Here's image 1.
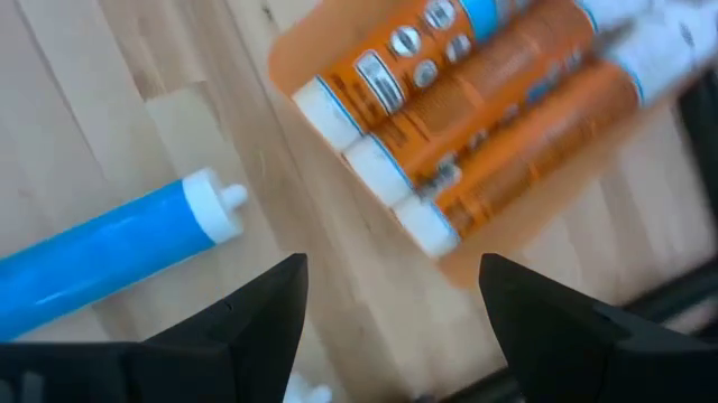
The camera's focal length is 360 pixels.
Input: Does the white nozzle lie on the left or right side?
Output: left
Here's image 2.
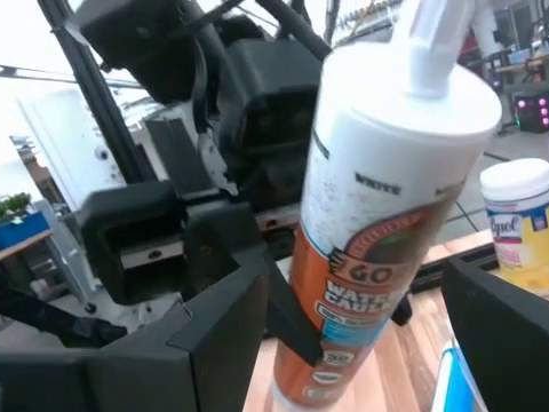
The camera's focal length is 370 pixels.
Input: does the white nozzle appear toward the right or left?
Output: right
